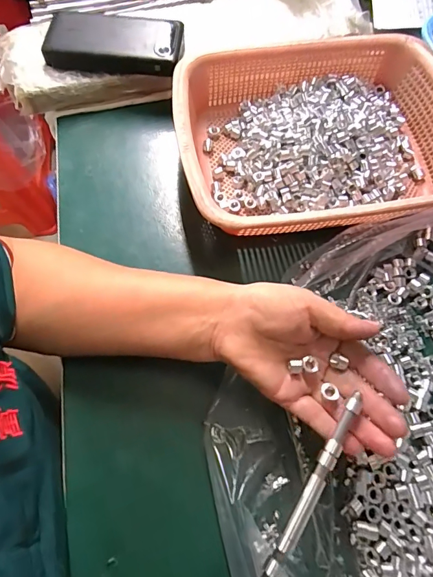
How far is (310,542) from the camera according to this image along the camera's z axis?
338mm

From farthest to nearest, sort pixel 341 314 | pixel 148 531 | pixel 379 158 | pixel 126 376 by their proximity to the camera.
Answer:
pixel 379 158 → pixel 126 376 → pixel 148 531 → pixel 341 314

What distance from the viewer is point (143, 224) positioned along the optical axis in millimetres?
425

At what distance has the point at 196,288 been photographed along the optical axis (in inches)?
12.79

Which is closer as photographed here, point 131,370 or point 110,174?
point 131,370

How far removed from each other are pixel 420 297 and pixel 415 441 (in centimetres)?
12.8

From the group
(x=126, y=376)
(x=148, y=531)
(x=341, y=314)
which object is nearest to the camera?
(x=341, y=314)

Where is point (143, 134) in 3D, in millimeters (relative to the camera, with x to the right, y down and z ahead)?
(-88, -184, 458)

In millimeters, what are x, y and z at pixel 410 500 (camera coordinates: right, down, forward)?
(153, 166, 354)

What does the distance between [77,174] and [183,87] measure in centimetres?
15.1

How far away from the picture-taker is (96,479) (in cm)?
34.9

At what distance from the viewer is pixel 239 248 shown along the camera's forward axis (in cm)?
42.1

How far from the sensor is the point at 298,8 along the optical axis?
1.590 feet

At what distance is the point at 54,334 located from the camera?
1.077ft

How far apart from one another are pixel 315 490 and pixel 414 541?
11.6 cm

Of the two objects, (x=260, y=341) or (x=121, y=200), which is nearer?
(x=260, y=341)

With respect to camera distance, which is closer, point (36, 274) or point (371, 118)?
point (36, 274)

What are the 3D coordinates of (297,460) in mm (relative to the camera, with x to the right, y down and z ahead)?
(66, 139, 360)

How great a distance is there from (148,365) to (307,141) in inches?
10.79

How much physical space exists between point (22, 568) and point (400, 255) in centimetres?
38.1

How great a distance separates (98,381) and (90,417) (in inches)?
1.18

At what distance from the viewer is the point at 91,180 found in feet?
1.408

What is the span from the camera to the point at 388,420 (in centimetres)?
29.9
